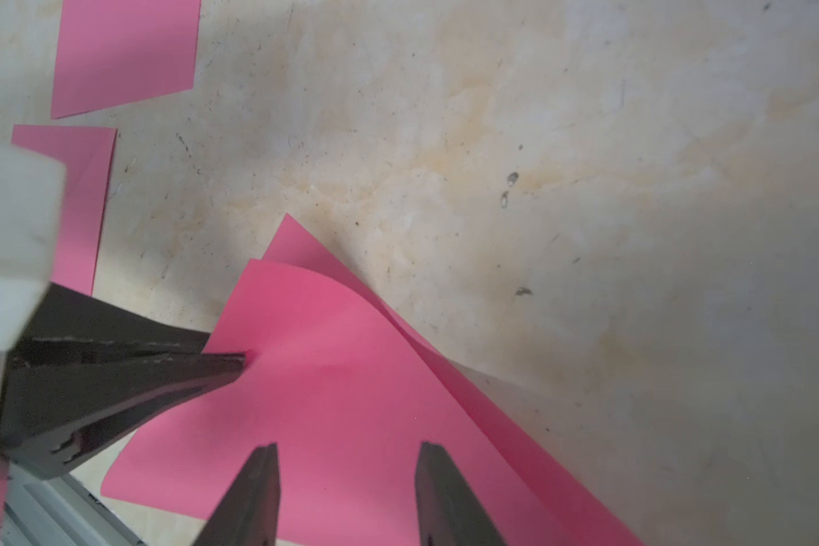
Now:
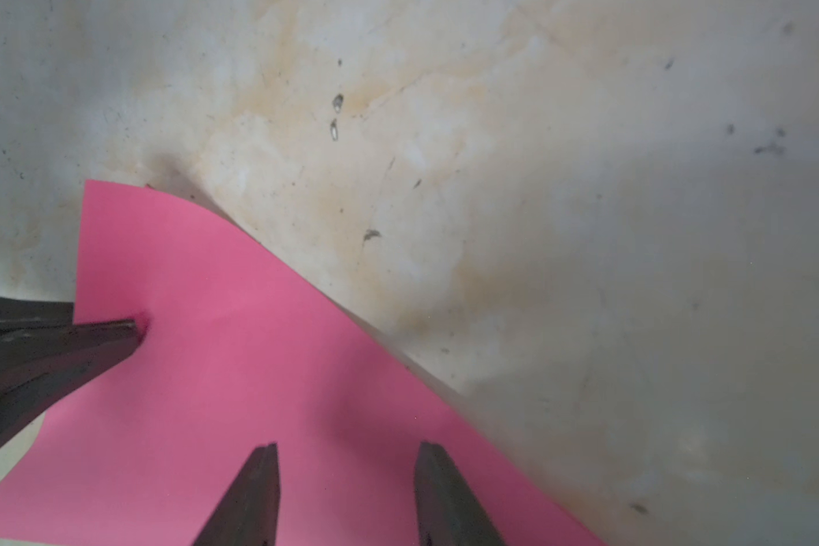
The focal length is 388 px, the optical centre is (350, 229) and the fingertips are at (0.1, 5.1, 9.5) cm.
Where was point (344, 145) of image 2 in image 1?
[512, 214]
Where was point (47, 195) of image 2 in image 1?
[218, 192]
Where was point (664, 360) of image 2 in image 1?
[790, 459]
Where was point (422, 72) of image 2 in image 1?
[597, 172]
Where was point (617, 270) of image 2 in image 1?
[756, 372]
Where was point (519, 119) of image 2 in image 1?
[682, 230]
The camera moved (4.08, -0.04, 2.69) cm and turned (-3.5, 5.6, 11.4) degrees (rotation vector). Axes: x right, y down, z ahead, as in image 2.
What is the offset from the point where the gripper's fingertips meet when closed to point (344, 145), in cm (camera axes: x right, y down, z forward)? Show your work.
Match in image 1: (512, 214)
Lens distortion: small
Without the rotation = (512, 214) rotated by (3.5, -5.6, -11.4) degrees = (462, 164)
Shift in x = 462 − 344 = 118 px
Pixels from centre = 462 − 350 = 112 px
Depth = (focal length × move right − pixels from centre × move ahead) ÷ shift = (388 × 4.08 − 112 × 2.69) ÷ 118 = (1583.04 − 301.28) ÷ 118 = 1281.76 ÷ 118 = 10.9 cm
Right of the camera = (x − centre x) × depth ÷ focal length = (344 − 350) × 10.9 ÷ 388 = -0.2 cm
Down from the camera = (y − centre y) × depth ÷ focal length = (145 − 229) × 10.9 ÷ 388 = -2.4 cm
From the fingertips = (right, down, depth) − fingertips = (-0.2, -2.4, 10.9) − (0.1, 5.1, 9.5) = (-0.3, -7.5, 1.4) cm
Between the fingers? no
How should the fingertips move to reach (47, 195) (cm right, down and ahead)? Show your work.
Match in image 1: (218, 192)
Lens distortion: small
Without the rotation = (218, 192) rotated by (3.5, -5.6, -11.4) degrees = (166, 198)
Shift in x = 166 − 47 = 119 px
Pixels from centre = 166 − 350 = -184 px
Depth = (focal length × move right − pixels from centre × move ahead) ÷ shift = (388 × 4.08 − (-184) × 2.69) ÷ 119 = (1583.04 − (-494.96)) ÷ 119 = 2078 ÷ 119 = 17.5 cm
Right of the camera = (x − centre x) × depth ÷ focal length = (47 − 350) × 17.5 ÷ 388 = -13.7 cm
Down from the camera = (y − centre y) × depth ÷ focal length = (195 − 229) × 17.5 ÷ 388 = -1.5 cm
From the fingertips = (right, down, depth) − fingertips = (-13.7, -1.5, 17.5) − (0.1, 5.1, 9.5) = (-13.8, -6.6, 8.0) cm
Between the fingers? no
